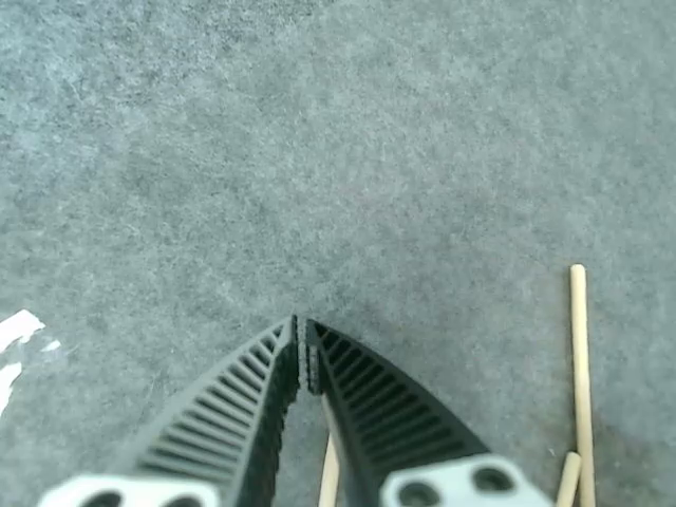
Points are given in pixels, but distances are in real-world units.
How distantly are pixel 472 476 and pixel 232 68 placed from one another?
157 mm

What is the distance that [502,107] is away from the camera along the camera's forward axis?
209 mm

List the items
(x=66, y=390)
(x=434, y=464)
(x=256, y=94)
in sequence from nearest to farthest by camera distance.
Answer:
(x=434, y=464), (x=66, y=390), (x=256, y=94)

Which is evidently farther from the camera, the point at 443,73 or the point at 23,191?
the point at 443,73

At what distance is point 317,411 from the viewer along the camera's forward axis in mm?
174

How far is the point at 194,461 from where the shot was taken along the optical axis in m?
0.083

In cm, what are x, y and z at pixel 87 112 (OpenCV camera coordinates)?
(-8.4, -4.8, 16.2)

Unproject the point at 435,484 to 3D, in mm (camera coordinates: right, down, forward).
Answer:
(15, 35, 74)

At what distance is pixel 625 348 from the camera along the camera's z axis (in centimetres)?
21.6

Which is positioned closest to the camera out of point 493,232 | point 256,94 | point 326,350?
point 326,350

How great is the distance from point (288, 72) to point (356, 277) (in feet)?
0.271

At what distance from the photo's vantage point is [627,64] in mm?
231

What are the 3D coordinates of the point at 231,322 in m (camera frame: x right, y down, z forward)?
(-0.037, 0.024, 0.169)

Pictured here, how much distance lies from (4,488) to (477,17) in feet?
0.816

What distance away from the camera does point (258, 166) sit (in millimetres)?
176

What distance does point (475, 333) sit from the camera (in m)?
0.195

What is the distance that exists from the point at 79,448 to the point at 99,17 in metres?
0.144

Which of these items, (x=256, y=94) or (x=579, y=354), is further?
(x=579, y=354)

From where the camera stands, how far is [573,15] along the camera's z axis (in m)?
0.224

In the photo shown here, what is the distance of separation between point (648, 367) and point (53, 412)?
0.241m

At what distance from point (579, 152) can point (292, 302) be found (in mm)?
148

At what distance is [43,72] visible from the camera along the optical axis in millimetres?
159

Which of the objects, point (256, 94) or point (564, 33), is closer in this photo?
point (256, 94)
